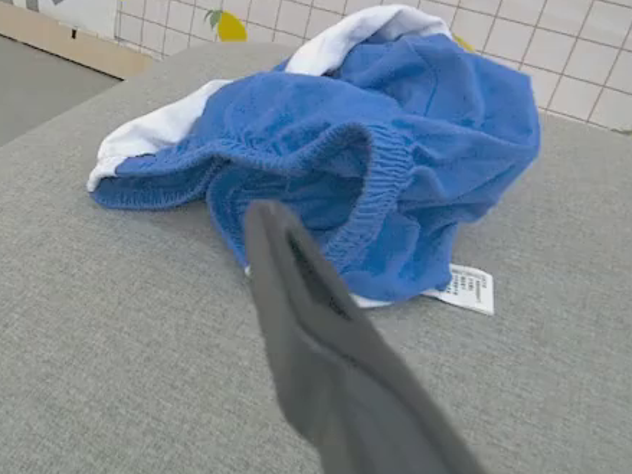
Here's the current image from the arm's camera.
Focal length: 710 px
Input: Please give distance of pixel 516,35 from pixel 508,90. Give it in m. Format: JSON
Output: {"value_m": 0.760}
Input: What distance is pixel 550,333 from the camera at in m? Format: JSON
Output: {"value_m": 0.335}
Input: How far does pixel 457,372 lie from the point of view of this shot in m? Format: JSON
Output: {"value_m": 0.306}
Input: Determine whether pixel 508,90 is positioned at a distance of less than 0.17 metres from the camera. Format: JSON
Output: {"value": false}
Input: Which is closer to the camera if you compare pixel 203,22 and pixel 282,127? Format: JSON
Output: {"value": "pixel 282,127"}
